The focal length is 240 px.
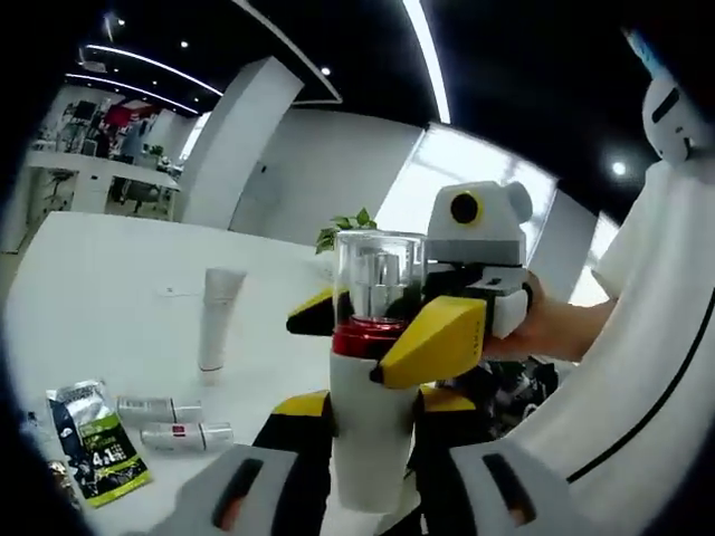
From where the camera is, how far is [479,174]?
2233 millimetres

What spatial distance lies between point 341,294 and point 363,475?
89 mm

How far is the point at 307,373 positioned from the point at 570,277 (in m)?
2.805

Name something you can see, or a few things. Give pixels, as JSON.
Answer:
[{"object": "bench", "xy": [101, 302]}]

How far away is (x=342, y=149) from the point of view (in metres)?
2.707

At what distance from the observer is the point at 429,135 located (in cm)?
239.1

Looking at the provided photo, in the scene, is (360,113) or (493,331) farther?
(360,113)

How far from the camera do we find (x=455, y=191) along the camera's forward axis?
0.161 m

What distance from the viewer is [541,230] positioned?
2034mm

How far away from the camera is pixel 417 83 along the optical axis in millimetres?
1898

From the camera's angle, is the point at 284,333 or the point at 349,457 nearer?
the point at 349,457

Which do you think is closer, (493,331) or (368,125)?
(493,331)

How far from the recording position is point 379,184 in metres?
2.572

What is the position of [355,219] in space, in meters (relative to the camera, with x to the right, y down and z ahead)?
(-0.067, -0.344, 1.246)

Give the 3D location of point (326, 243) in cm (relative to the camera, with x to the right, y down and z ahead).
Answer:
(-21.1, -19.8, 118.0)

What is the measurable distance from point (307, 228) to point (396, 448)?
2.979 meters

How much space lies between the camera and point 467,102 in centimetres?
183.8

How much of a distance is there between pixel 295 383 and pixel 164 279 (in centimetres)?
41.4
